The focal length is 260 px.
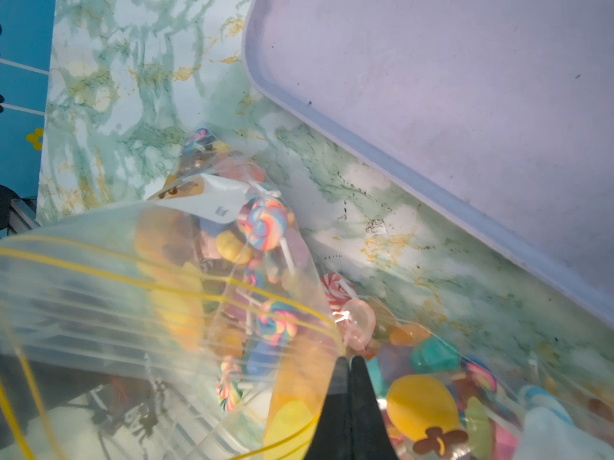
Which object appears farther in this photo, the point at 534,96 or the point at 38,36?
the point at 38,36

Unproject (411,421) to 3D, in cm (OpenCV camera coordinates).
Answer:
(4.5, 7.6, 10.6)

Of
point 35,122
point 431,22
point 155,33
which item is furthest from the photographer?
point 35,122

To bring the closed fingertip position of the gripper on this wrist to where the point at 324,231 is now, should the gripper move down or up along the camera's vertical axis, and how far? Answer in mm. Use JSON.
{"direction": "up", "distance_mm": 48}

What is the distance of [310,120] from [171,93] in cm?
15.9

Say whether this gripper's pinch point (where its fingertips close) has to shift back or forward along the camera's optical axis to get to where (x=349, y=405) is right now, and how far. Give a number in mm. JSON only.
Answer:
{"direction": "back", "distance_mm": 25}

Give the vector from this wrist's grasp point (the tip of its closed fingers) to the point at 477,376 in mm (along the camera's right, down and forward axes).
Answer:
(62, 12, 11)

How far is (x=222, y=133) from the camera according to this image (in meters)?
0.215

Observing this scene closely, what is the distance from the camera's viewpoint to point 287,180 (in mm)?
183

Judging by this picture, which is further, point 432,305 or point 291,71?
point 291,71

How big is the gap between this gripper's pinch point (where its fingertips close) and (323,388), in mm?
38

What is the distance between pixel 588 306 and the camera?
9.5 cm

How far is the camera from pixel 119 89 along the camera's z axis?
11.60 inches

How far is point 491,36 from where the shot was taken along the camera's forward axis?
4.44 inches

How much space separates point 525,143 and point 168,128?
0.901ft

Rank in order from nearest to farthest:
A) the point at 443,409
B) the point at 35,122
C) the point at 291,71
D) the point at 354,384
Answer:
1. the point at 354,384
2. the point at 443,409
3. the point at 291,71
4. the point at 35,122

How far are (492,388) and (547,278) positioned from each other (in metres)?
0.051

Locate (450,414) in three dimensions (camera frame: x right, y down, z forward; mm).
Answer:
(59, 71, 100)

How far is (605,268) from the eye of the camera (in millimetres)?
95

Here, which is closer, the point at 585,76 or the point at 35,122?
the point at 585,76

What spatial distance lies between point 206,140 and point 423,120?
0.150 m

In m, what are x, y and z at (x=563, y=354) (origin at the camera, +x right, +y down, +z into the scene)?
(0.120, 0.055, 0.106)

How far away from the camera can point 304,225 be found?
0.584 feet

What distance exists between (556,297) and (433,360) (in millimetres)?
64

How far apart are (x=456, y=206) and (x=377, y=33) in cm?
10.3

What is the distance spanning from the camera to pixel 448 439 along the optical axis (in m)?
0.099

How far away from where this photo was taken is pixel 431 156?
131 mm
